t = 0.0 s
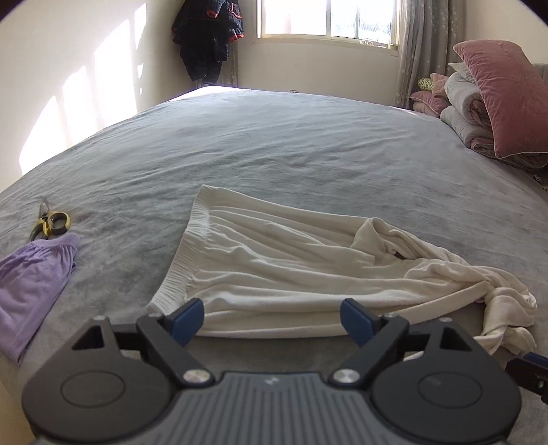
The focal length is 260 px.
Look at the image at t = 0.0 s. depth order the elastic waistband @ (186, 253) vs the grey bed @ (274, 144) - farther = the grey bed
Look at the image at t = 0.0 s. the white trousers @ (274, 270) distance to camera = 10 in
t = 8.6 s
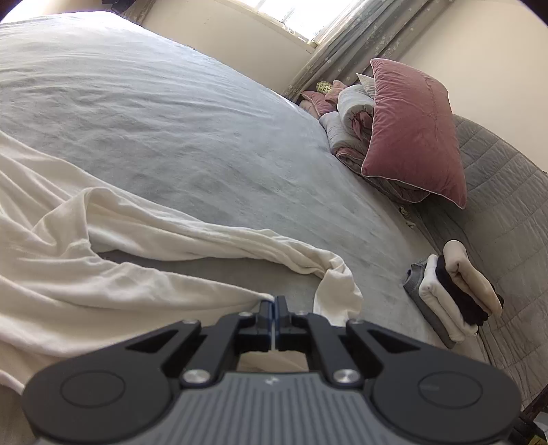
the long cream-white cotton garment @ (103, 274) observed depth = 5 in
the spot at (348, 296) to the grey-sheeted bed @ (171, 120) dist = 15 in
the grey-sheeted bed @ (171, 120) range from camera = 15 in
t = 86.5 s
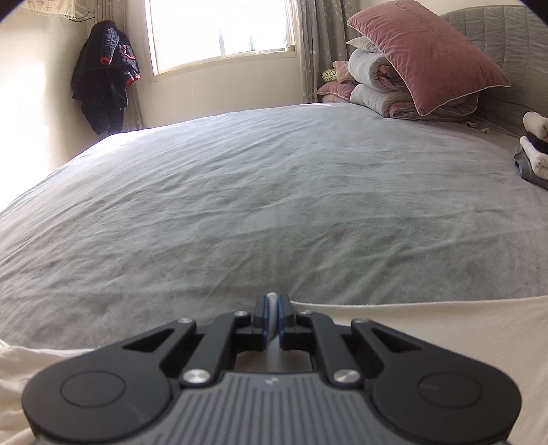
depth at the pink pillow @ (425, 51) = 22 in
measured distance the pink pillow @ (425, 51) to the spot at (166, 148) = 36 in
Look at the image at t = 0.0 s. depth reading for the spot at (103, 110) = 53 in
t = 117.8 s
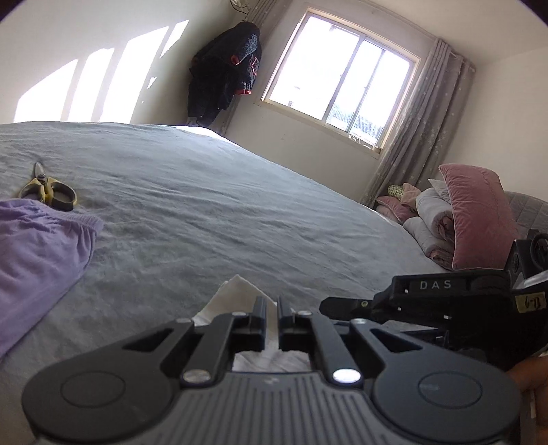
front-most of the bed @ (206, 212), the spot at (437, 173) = the bed @ (206, 212)
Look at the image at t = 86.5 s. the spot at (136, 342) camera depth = 3 in
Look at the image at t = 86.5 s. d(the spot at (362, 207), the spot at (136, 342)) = 10 in
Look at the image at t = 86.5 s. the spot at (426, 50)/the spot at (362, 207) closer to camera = the spot at (362, 207)
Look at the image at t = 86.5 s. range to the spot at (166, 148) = 26 in
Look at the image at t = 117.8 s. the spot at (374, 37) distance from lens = 80 in
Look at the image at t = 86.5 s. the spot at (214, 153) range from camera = 20 in
